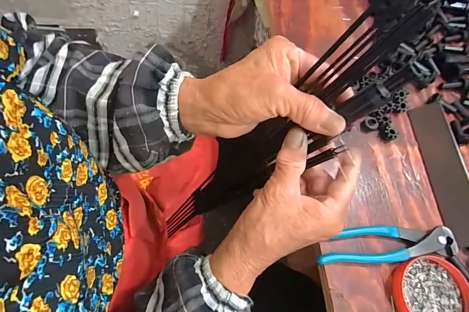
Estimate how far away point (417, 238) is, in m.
0.313
